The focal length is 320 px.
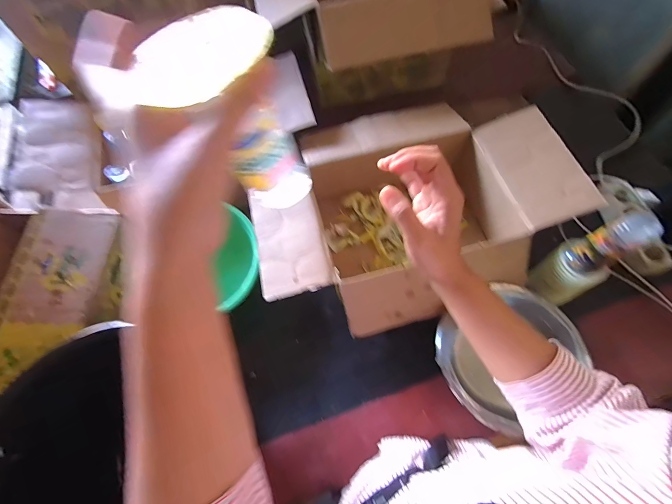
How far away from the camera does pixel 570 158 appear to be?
0.543 metres

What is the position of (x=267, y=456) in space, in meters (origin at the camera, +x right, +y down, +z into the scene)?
(-0.112, 0.331, 0.515)

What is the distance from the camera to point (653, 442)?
0.218 metres

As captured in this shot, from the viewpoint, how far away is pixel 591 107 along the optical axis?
2.771ft

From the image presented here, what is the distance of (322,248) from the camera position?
53.7cm

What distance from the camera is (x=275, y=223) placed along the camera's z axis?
0.567 m

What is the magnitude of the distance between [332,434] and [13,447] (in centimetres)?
41.5

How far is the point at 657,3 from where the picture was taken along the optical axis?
0.805m

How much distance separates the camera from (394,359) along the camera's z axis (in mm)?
563

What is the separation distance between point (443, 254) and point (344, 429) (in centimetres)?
40.8

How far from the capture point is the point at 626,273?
621 millimetres

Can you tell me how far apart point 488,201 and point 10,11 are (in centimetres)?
104.3

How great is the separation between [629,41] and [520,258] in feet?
2.918

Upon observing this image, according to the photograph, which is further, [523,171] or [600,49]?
[600,49]

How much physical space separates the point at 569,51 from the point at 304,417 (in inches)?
55.14

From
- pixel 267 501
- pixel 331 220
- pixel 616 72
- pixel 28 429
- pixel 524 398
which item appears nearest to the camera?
pixel 267 501

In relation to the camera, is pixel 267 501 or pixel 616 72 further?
pixel 616 72

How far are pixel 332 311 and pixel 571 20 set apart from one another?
1232 millimetres

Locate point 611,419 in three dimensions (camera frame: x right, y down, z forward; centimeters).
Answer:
(21.3, 12.9, 24.6)

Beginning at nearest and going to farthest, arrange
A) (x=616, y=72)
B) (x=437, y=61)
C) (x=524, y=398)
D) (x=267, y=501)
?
1. (x=267, y=501)
2. (x=524, y=398)
3. (x=437, y=61)
4. (x=616, y=72)

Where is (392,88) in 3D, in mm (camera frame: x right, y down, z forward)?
(150, -431, 840)

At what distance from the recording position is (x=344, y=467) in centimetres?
51.8

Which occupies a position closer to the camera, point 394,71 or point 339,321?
point 339,321
